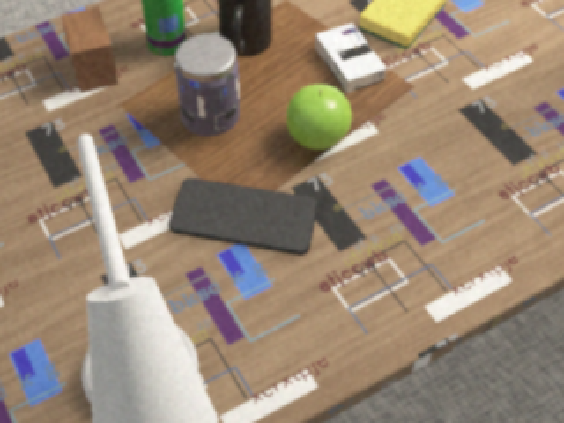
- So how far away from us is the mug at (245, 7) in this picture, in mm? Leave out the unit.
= 1056
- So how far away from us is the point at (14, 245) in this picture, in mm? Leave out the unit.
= 948
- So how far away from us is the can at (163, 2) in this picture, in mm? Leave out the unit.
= 1045
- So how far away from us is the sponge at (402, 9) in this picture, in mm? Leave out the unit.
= 1143
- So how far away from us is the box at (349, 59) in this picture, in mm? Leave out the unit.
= 1089
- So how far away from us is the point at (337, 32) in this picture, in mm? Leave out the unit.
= 1118
